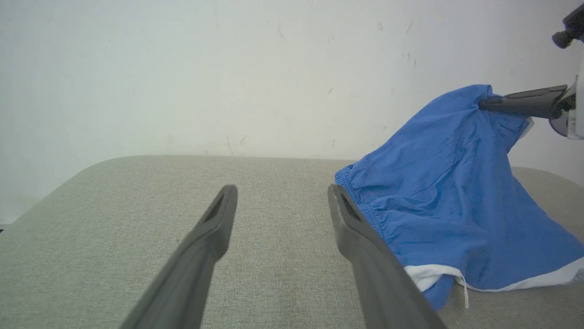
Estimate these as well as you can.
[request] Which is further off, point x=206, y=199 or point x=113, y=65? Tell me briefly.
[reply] Point x=113, y=65 is more distant.
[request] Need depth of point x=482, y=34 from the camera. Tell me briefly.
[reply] I'd estimate 47.0 cm.
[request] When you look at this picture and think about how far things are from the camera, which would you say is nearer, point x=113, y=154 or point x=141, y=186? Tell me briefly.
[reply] Pretty sure it's point x=141, y=186.
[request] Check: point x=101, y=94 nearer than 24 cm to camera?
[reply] nope
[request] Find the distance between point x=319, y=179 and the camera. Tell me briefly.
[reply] 37.9 cm or so.
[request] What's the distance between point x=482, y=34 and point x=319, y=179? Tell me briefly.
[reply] About 48.8 cm, straight-line.
